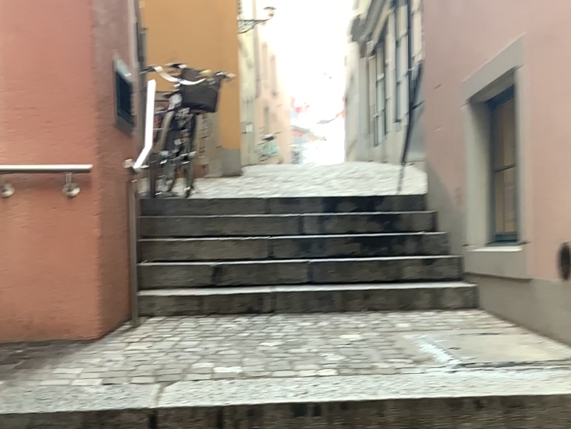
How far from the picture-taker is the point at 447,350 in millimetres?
3526

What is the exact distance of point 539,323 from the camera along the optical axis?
12.6 feet

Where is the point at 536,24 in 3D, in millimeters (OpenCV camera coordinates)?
(1215, -918, 3960)

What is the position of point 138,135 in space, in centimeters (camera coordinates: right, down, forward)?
(-86, -46, 480)

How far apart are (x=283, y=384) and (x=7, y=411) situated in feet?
2.94

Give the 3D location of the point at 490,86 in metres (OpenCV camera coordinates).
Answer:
(1.18, -0.74, 4.69)

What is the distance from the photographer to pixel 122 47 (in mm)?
4609

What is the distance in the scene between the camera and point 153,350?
11.7 feet

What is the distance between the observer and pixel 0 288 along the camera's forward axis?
12.8ft

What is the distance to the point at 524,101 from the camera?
4.20 m

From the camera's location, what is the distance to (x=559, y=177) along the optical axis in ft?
12.2

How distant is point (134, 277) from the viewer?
4.57 metres

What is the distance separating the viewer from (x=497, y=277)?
4679 millimetres
